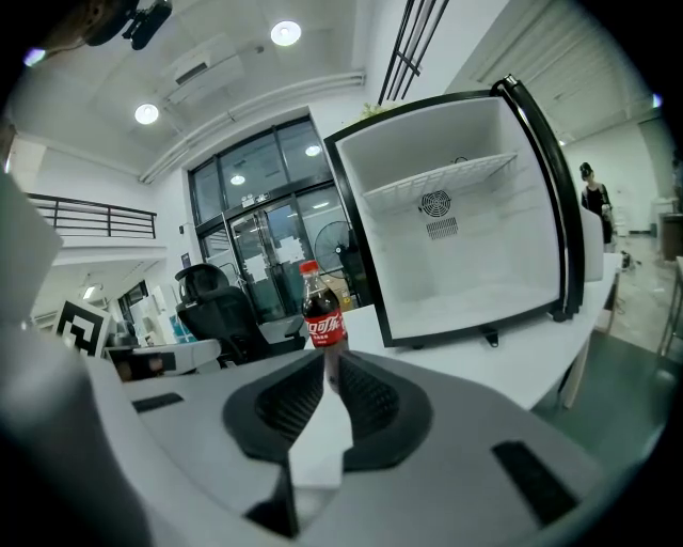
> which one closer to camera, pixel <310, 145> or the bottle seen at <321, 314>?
the bottle seen at <321, 314>
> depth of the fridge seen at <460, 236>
39 centimetres
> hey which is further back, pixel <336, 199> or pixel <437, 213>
pixel <336, 199>
